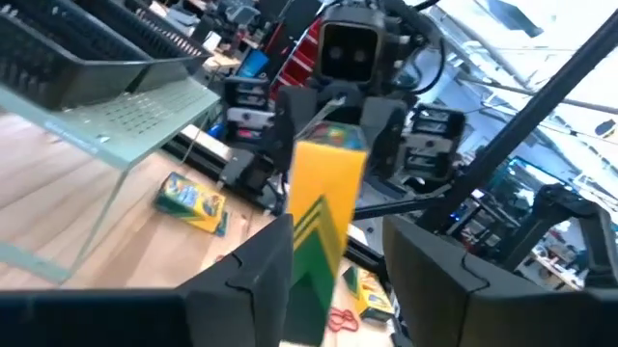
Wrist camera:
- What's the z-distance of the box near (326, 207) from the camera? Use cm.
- 13 centimetres.
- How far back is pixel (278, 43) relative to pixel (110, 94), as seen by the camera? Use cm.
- 335 centimetres.
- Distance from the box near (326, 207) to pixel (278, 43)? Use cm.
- 387 centimetres.
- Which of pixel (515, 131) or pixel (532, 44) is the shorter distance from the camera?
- Pixel (515, 131).
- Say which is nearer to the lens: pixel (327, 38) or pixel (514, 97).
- Pixel (327, 38).
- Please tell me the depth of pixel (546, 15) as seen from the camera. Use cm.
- 377 centimetres.
